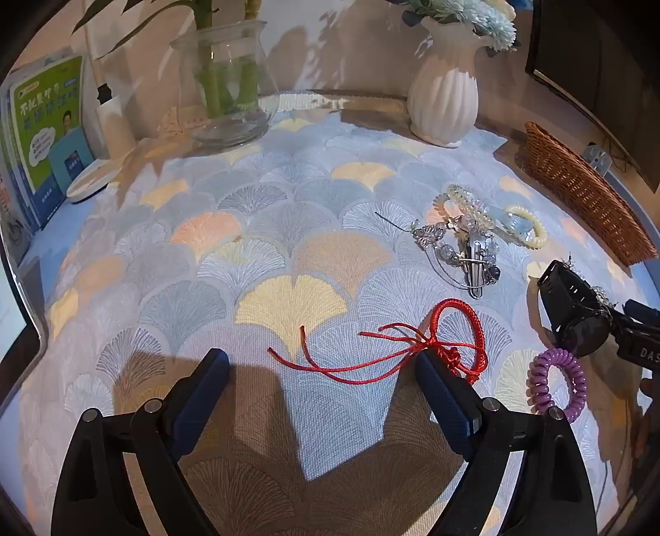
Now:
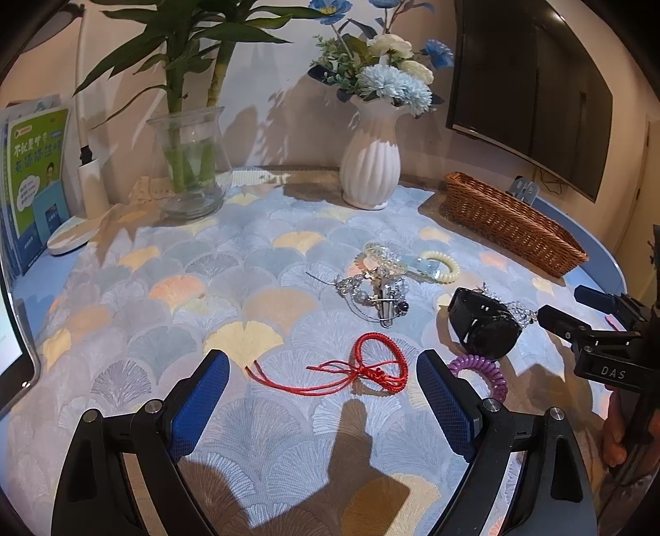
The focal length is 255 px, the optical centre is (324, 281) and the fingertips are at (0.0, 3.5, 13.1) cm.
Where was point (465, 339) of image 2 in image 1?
[559, 328]
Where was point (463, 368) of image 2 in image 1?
[552, 364]
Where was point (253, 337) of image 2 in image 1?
[306, 299]
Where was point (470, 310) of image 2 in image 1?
[571, 293]
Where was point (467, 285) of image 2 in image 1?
[556, 256]
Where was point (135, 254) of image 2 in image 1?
[160, 190]
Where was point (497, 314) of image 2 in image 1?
[598, 305]
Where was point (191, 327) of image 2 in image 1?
[221, 282]
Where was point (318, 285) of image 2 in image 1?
[392, 231]
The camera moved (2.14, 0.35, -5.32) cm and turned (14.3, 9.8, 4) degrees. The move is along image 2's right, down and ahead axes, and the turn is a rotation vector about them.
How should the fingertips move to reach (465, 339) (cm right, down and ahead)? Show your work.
In image 1: (559, 328)
Lens distortion: too large to triangulate
Depth by eye ≈ 17.6 cm
Right of the camera ≈ 11.2 cm
Down from the camera ≈ 4.5 cm
Offset = (right, down, depth) − fingertips = (11.2, 4.5, 17.6) − (0.0, 3.5, 13.1) = (11.2, 1.0, 4.5) cm
Between the fingers? no
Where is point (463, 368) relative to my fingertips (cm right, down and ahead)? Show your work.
In image 1: (552, 364)
Lens distortion: too large to triangulate
Depth by eye ≈ 16.9 cm
Right of the camera ≈ 10.8 cm
Down from the camera ≈ 6.7 cm
Offset = (right, down, depth) − fingertips = (10.8, 6.7, 16.9) − (0.0, 3.5, 13.1) = (10.8, 3.2, 3.8) cm
Between the fingers? no
